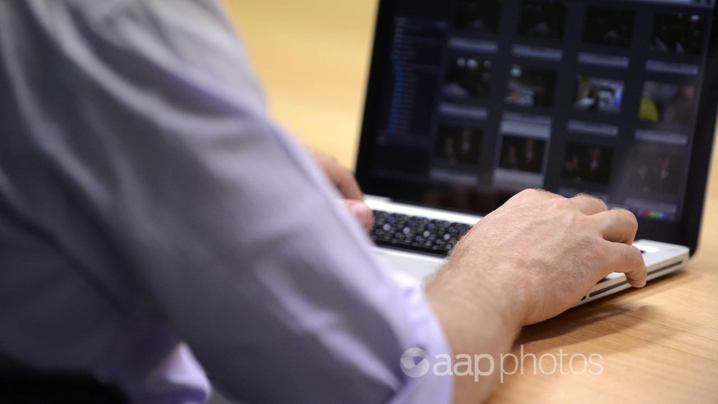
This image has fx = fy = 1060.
From this vantage point, how far off is the laptop keyboard seen at (x=417, y=232) in inches?
38.9
Along its longest axis, how long is the laptop keyboard seen at (x=417, y=232) in inches?
10.0
